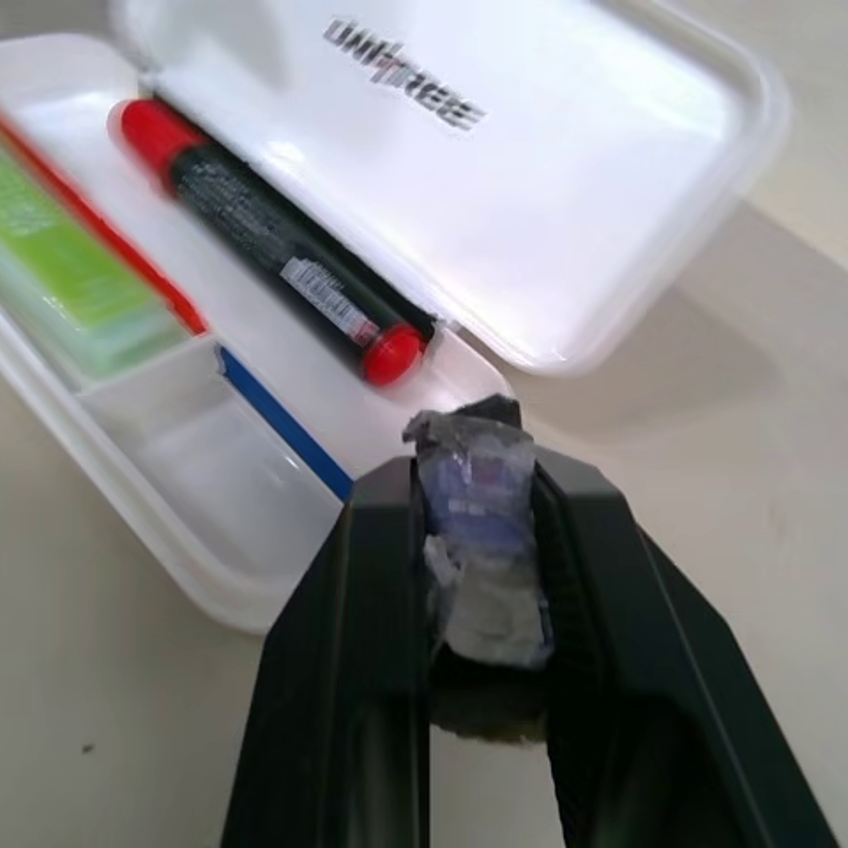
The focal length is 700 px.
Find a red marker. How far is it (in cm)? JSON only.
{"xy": [257, 221], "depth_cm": 18.3}
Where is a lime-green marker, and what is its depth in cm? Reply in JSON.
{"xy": [96, 318], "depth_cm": 15.5}
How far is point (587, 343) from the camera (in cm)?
16.4
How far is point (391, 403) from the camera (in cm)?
17.7
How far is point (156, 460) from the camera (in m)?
0.16
